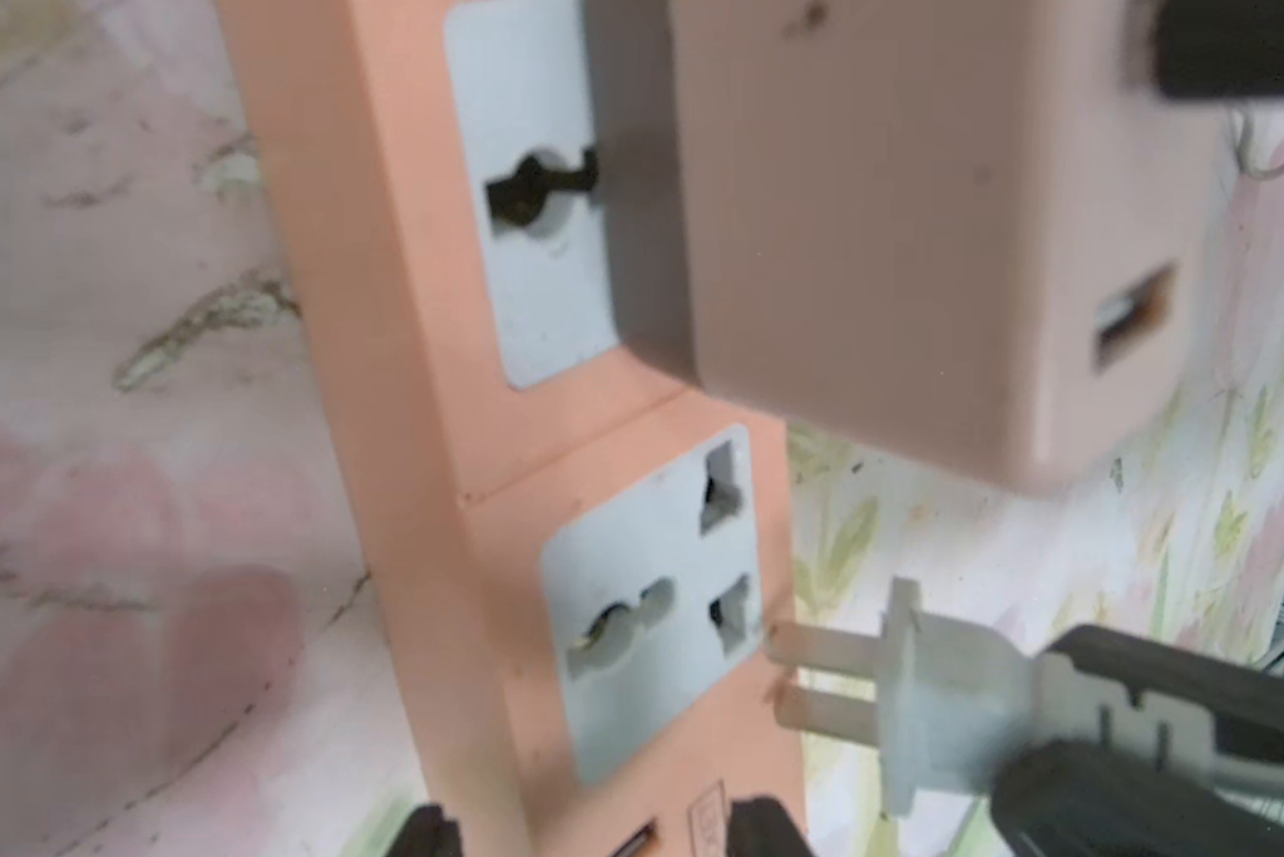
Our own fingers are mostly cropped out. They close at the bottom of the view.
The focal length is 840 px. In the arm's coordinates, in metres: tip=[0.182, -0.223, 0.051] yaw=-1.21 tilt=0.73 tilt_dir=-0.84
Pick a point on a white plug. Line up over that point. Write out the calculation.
White plug: pixel (976, 702)
Spot straight below the gripper: (560, 817)
Offset right in the image ≈ 0.042 m
Offset up in the image ≈ 0.011 m
Image right, in the arm's axes = (cos(yaw), sin(yaw)) = (cos(-1.21), sin(-1.21)) = (0.353, -0.936)
Image up, in the arm's axes = (-sin(yaw), cos(yaw)) = (0.936, 0.353)
Move = offset right × image right + offset up × image up = 0.042 × (0.353, -0.936) + 0.011 × (0.936, 0.353) = (0.025, -0.035) m
New position = tip + move = (0.182, -0.223) + (0.025, -0.035) = (0.207, -0.258) m
Distance to move = √(0.025² + (-0.035)²) = 0.043 m
Lined up to begin with (within 0.02 m)? 0.043 ≥ 0.02, so no
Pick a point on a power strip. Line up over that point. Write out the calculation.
Power strip: pixel (566, 498)
Spot straight below the gripper: (560, 817)
Offset right in the image ≈ 0.001 m
Offset up in the image ≈ 0.038 m
Image right, in the arm's axes = (cos(yaw), sin(yaw)) = (cos(-1.21), sin(-1.21)) = (0.353, -0.936)
Image up, in the arm's axes = (-sin(yaw), cos(yaw)) = (0.936, 0.353)
Move = offset right × image right + offset up × image up = 0.001 × (0.353, -0.936) + 0.038 × (0.936, 0.353) = (0.036, 0.012) m
New position = tip + move = (0.182, -0.223) + (0.036, 0.012) = (0.218, -0.211) m
Distance to move = √(0.036² + 0.012²) = 0.038 m
Lined up to begin with (within 0.02 m)? 0.038 ≥ 0.02, so no
